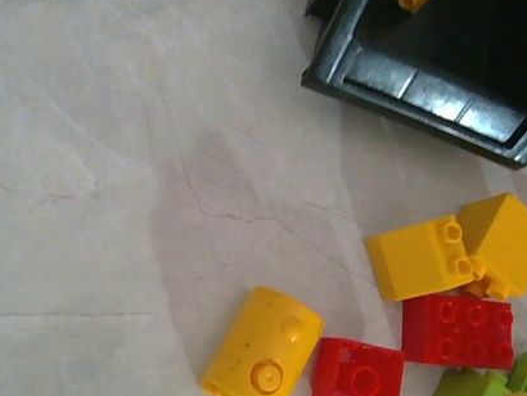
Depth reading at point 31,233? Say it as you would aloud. one hundred ninety-nine millimetres
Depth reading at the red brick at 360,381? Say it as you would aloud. two hundred nine millimetres
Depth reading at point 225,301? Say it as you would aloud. two hundred nineteen millimetres
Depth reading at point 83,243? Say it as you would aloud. two hundred five millimetres
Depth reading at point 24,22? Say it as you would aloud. two hundred eighteen millimetres
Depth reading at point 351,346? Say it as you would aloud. two hundred ten millimetres
